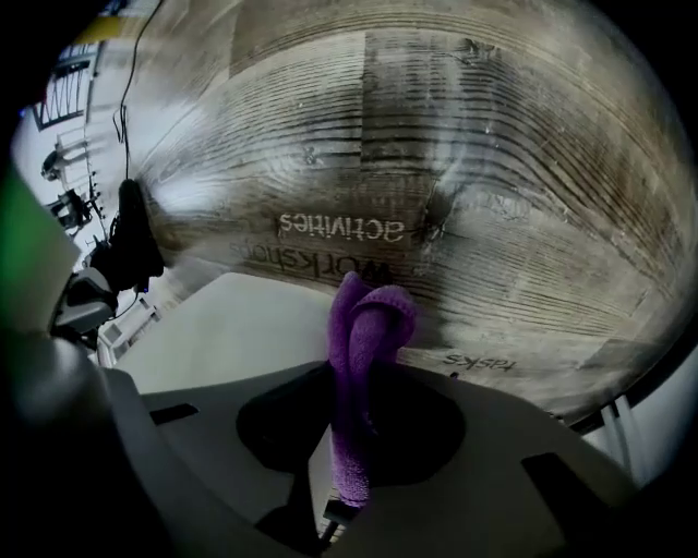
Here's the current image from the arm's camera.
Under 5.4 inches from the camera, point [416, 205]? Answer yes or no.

Yes.

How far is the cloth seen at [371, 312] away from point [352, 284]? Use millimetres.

About 25 millimetres.

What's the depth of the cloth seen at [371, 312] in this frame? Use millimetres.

Roughly 98 millimetres.

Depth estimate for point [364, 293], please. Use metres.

Point [364, 293] sits about 0.113 metres away.

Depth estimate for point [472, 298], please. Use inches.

Point [472, 298] sits about 4.6 inches away.

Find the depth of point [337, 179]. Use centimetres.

Estimated at 9.9 centimetres.

